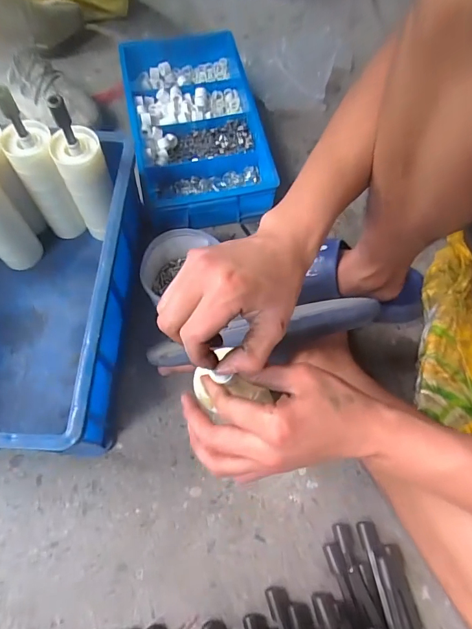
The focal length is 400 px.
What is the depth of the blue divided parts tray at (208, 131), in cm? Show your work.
Edges: (187, 35), (220, 225)
True span ≈ 32.4 cm
Apparent span = √((220 − 187)² + (225 − 35)²) = 193 px
Depth = focal length × true span ÷ apparent span = 400 × 32.4 ÷ 193 = 67.2 cm
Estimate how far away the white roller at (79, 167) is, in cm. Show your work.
Edges: (49, 96), (105, 236)
True span ≈ 19.7 cm
Apparent span = √((105 − 49)² + (236 − 96)²) = 151 px
Depth = focal length × true span ÷ apparent span = 400 × 19.7 ÷ 151 = 52.2 cm
